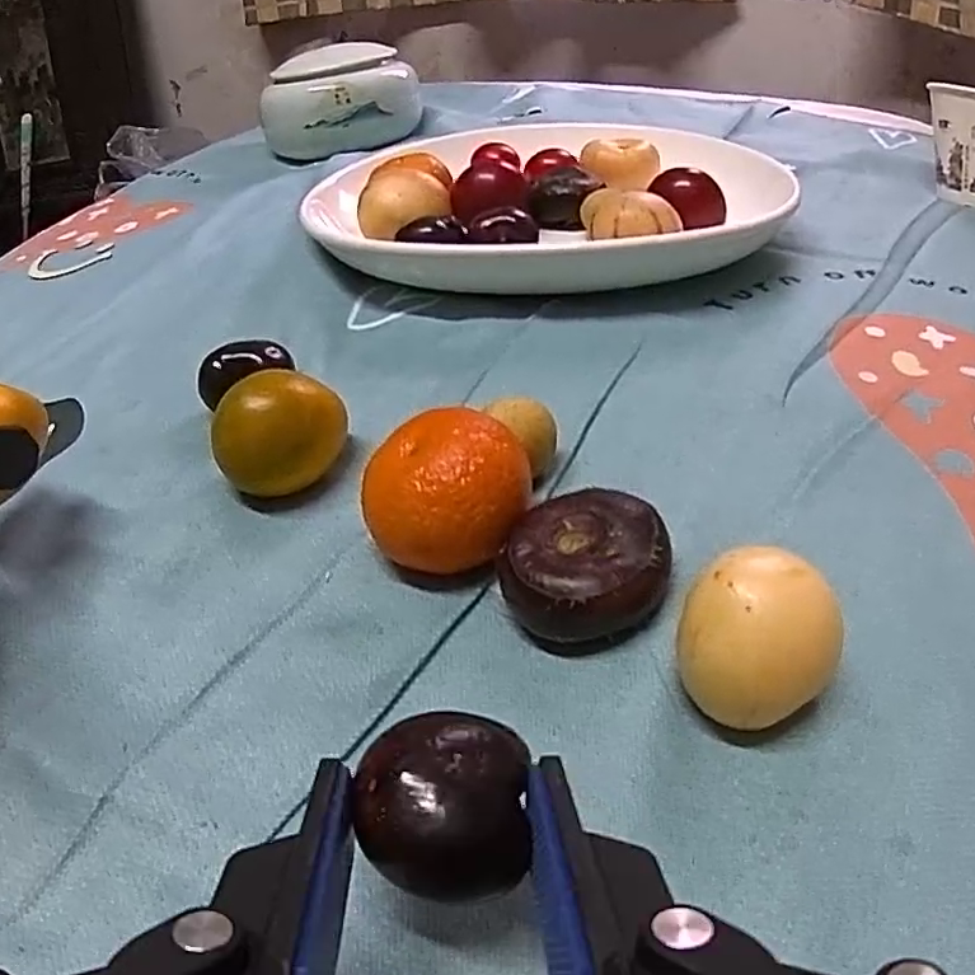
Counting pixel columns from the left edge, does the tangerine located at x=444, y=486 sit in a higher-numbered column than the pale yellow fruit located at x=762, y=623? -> no
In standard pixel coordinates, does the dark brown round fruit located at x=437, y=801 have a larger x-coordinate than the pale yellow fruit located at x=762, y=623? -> no
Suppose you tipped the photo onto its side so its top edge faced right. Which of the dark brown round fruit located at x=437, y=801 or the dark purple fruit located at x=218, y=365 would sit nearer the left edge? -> the dark brown round fruit
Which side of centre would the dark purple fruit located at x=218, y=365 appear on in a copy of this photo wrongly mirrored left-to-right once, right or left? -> right
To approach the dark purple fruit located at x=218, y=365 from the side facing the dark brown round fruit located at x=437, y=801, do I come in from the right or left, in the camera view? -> right
